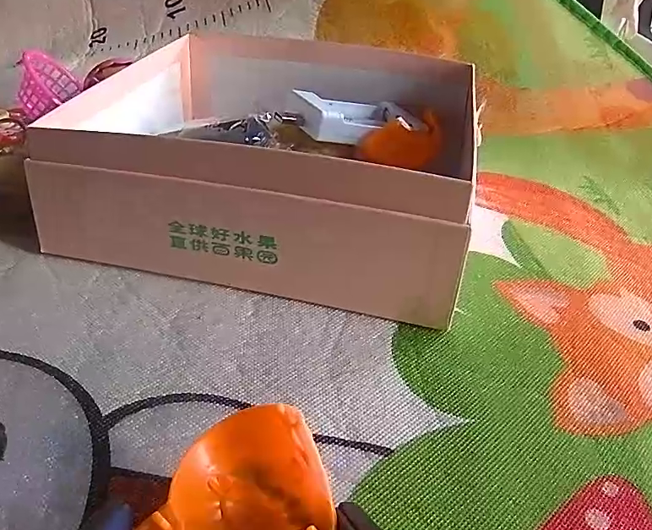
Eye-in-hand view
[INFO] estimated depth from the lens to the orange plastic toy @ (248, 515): 0.128 metres
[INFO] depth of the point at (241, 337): 0.254 metres
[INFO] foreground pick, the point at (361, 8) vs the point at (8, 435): The point at (8, 435)
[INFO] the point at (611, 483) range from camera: 0.204 metres
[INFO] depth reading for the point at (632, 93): 0.487 metres
